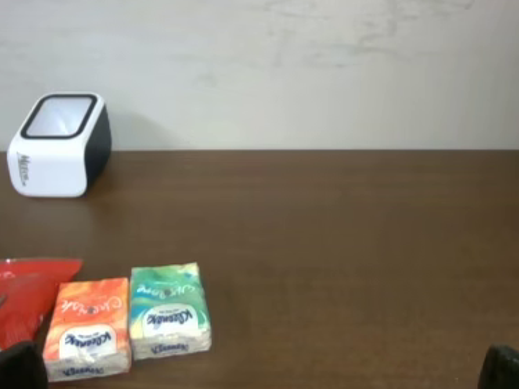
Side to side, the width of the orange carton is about 5.0 centimetres.
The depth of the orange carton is 28.7 centimetres.
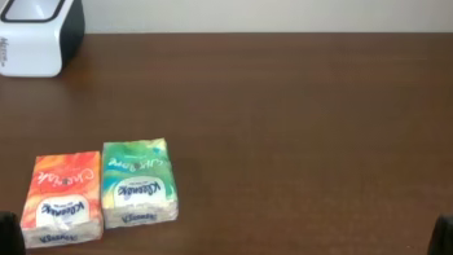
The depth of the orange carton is 28.7 centimetres.
